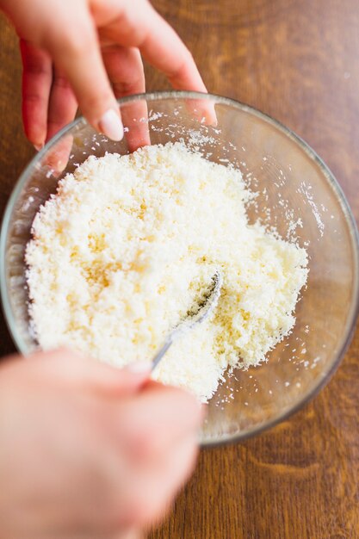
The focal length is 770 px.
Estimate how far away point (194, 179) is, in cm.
44.2
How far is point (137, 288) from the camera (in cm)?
41.2
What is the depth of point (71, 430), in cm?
31.4
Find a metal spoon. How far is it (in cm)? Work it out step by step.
Position in the image: (193, 317)
Edge pixels: (151, 369), (222, 277)
Apparent size = sqrt((222 - 151)**2 + (369 - 277)**2) = 116 px
True size ~ 6.5 cm
Distance from the camera = focal length * true size / apparent size = 770 * 6.5 / 116 = 43.1 cm
